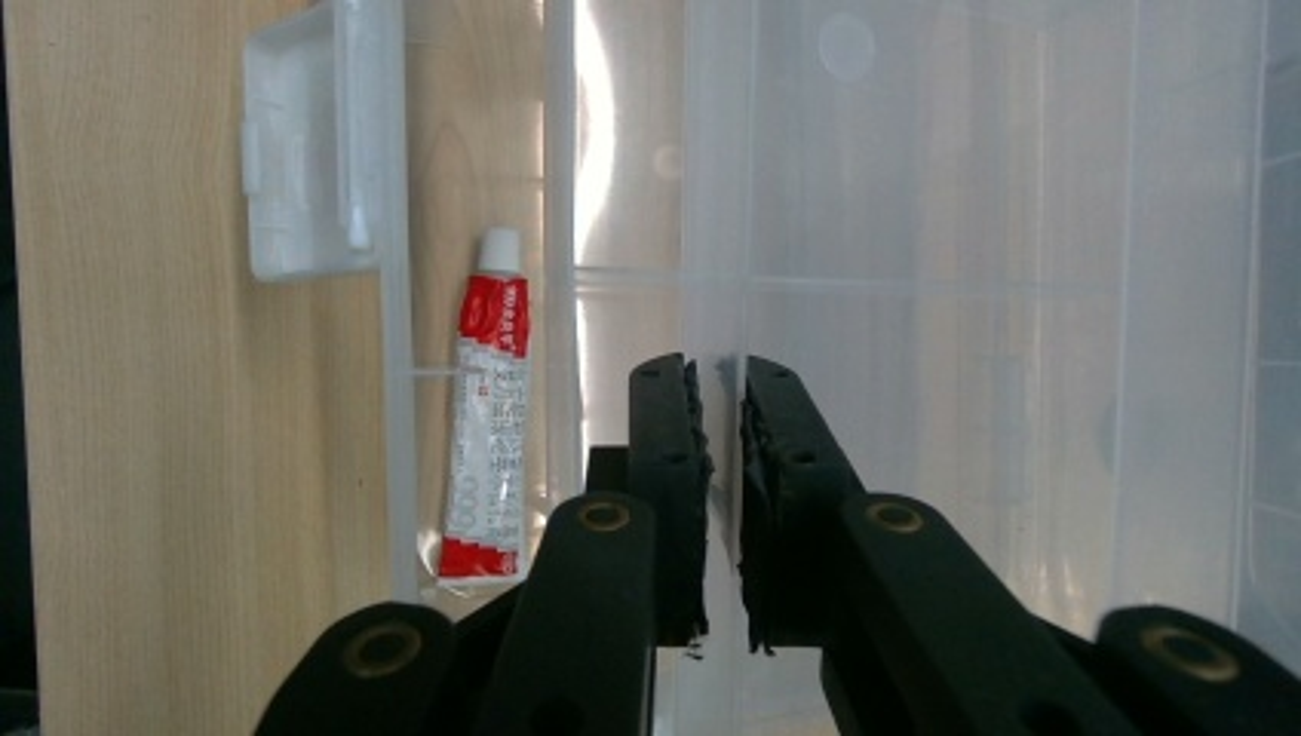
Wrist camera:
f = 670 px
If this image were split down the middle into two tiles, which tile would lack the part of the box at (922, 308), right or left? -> Left
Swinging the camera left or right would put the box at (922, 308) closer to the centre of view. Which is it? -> Right
